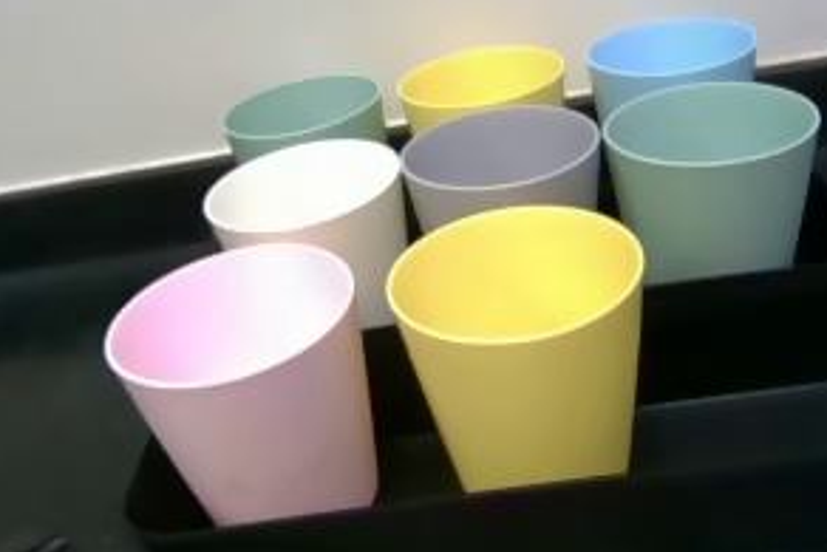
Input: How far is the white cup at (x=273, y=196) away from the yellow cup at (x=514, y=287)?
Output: 11.3 cm
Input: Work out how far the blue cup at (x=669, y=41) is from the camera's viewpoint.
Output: 41.7 cm
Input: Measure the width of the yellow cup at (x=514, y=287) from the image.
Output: 6.3 cm
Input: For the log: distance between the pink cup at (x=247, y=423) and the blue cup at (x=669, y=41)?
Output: 27.3 cm
